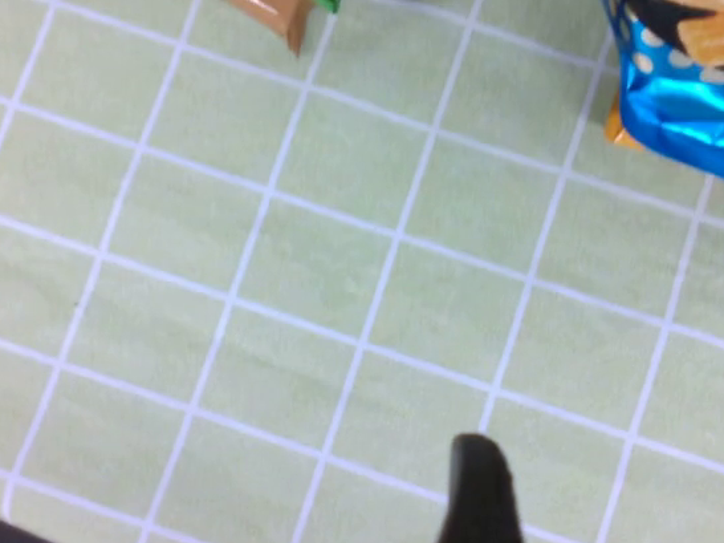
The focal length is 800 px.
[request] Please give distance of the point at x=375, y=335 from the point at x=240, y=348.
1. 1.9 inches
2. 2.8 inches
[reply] 1. 1.9 inches
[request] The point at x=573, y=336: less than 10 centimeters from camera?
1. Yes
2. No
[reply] 2. No
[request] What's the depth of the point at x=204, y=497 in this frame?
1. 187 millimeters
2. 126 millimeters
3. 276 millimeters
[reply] 3. 276 millimeters
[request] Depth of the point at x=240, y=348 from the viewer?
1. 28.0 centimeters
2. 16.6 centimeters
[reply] 1. 28.0 centimeters
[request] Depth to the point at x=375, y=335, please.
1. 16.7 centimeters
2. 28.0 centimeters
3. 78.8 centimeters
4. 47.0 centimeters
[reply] 2. 28.0 centimeters
